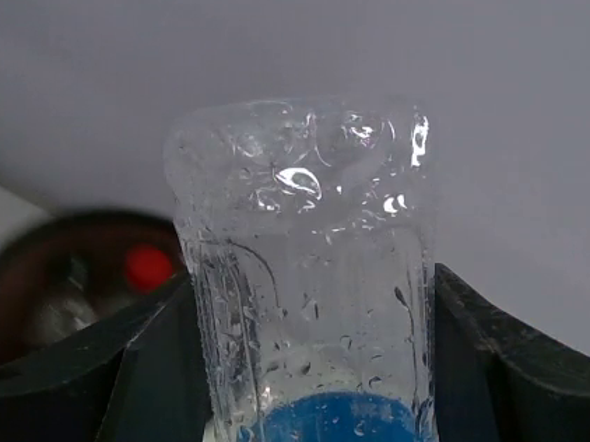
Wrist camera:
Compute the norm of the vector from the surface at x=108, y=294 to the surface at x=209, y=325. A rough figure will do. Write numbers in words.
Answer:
thirty-four centimetres
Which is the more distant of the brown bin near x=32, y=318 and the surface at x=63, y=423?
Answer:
the brown bin near x=32, y=318
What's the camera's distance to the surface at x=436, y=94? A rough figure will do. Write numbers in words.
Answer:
forty-five centimetres
